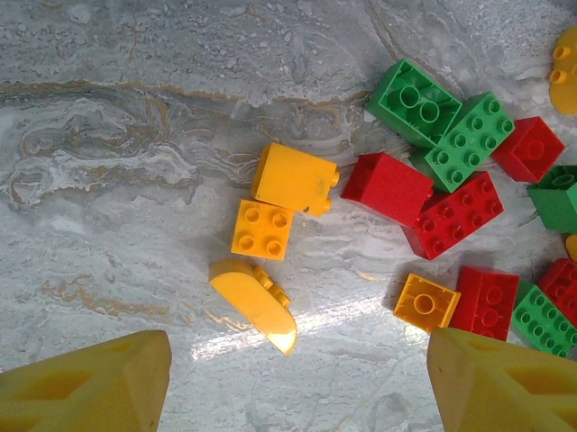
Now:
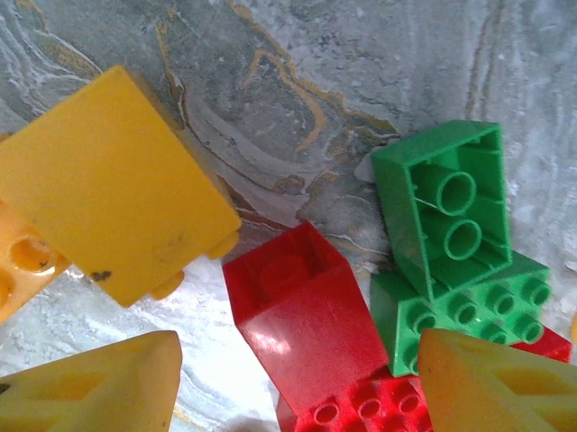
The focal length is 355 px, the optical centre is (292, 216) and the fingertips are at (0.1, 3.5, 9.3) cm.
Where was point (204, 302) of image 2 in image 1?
[344, 218]
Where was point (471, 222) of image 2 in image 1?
[427, 102]
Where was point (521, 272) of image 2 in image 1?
[476, 103]
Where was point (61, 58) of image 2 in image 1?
[240, 160]
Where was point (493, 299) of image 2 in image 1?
[470, 124]
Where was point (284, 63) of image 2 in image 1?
[307, 103]
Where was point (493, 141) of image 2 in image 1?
[408, 65]
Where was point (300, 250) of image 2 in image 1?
[365, 165]
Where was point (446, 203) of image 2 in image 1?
[410, 103]
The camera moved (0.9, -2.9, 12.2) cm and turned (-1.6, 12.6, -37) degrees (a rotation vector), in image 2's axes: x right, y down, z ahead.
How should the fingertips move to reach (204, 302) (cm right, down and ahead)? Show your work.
Match in image 1: (344, 218)
Lens distortion: small
Corrected for the turn = (344, 218) rotated by (1.6, -12.6, 37) degrees = (262, 215)
Shift in y = 215 - 302 = -87 px
Pixels from centre = 215 - 216 = -1 px
Depth = (focal length * move down - pixels from centre * move ahead) / shift = (355 * (-2.9) - (-1) * 12.2) / (-87) = (-1029.5 - (-12.2)) / (-87) = -1017.3 / (-87) = 11.7 cm
Right of the camera = (x - centre x) * depth / focal length = (204 - 292) * 11.7 / 355 = -2.9 cm
Down from the camera = (y - centre y) * depth / focal length = (302 - 216) * 11.7 / 355 = 2.8 cm
Offset = (right, down, depth) - fingertips = (-2.9, 2.8, 11.7) - (0.1, 3.5, 9.3) = (-3.0, -0.7, 2.4) cm
Is that point where the fingertips would close? no
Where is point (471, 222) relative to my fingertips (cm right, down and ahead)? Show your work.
Match in image 1: (427, 102)
Lens distortion: small
Corrected for the turn = (427, 102) rotated by (1.6, -12.6, 37) degrees = (389, 175)
Shift in x = 389 - 471 = -82 px
Pixels from centre = 389 - 292 = 97 px
Depth = (focal length * move right - pixels from centre * move ahead) / shift = (355 * 0.9 - 97 * 12.2) / (-82) = (319.5 - 1183.4) / (-82) = -863.9 / (-82) = 10.5 cm
Right of the camera = (x - centre x) * depth / focal length = (471 - 292) * 10.5 / 355 = 5.3 cm
Down from the camera = (y - centre y) * depth / focal length = (222 - 216) * 10.5 / 355 = 0.2 cm
Offset = (right, down, depth) - fingertips = (5.3, 0.2, 10.5) - (0.1, 3.5, 9.3) = (5.2, -3.3, 1.2) cm
Is that point where the fingertips would close? no
